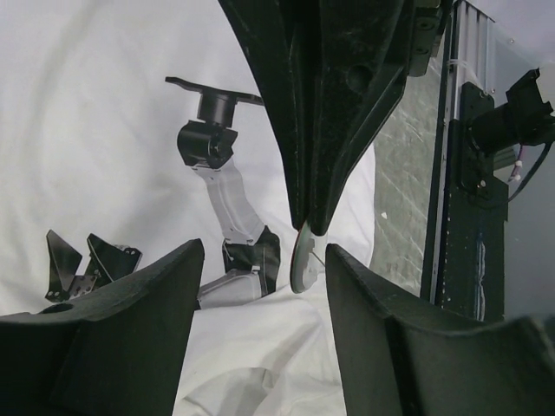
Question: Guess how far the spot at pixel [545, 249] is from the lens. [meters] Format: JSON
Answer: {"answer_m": 0.556}

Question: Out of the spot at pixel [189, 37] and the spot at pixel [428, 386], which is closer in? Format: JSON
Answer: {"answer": "spot at pixel [428, 386]"}

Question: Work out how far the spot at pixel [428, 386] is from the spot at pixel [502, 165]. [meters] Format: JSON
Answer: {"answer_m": 0.619}

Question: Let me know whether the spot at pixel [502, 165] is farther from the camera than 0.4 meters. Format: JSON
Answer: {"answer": true}

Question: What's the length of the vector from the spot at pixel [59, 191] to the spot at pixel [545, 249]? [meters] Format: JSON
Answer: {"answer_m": 0.693}

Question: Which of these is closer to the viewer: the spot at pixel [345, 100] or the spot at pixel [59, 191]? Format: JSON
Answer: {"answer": "spot at pixel [345, 100]"}

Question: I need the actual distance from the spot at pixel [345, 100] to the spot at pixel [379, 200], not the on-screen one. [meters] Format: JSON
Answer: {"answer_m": 0.350}

